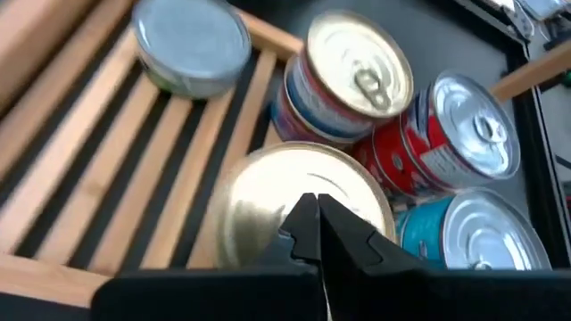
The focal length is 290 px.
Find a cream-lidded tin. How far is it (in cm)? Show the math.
Position in the image: (352, 75)
Opposite edges: (287, 65), (405, 107)
Apparent span = √((405 - 287)² + (107 - 65)²) = 125 px
Physical span ≈ 9.3 cm
Distance = focal length · physical span / apparent span = 290 · 9.3 / 125 = 21.6 cm
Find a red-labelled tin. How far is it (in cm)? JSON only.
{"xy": [459, 137], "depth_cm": 19.2}
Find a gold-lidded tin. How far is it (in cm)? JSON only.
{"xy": [277, 178], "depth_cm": 16.7}
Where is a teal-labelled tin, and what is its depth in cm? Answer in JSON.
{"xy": [477, 233], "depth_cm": 17.2}
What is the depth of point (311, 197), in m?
0.099
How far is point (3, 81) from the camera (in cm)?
18.4
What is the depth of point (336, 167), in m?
0.183
